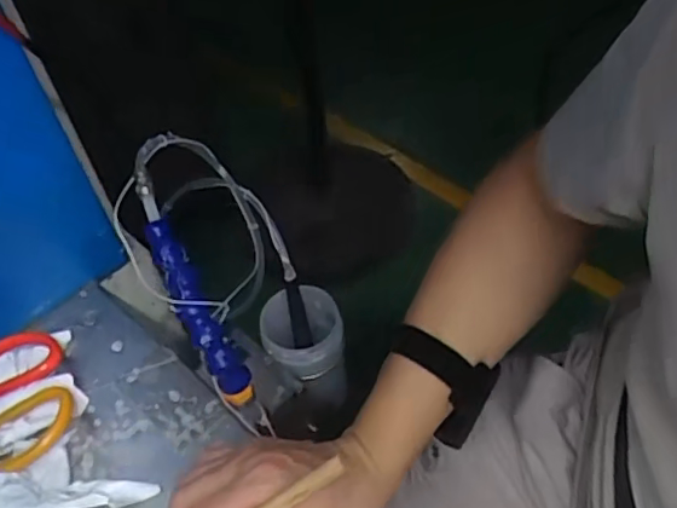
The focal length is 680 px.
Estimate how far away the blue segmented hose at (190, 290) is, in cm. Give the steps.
Opposite edges: (148, 222), (245, 403)
Real size ≈ 14.6 cm
Size in the image = sqrt((245 - 148)^2 + (403 - 222)^2) = 205 px
Distance from the camera = focal length * real size / size in the image = 680 * 14.6 / 205 = 48.4 cm
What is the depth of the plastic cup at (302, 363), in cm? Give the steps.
Opposite edges: (314, 286), (314, 402)
Real size ≈ 10.9 cm
Size in the image = 402 - 286 = 116 px
Distance from the camera = focal length * real size / size in the image = 680 * 10.9 / 116 = 63.9 cm
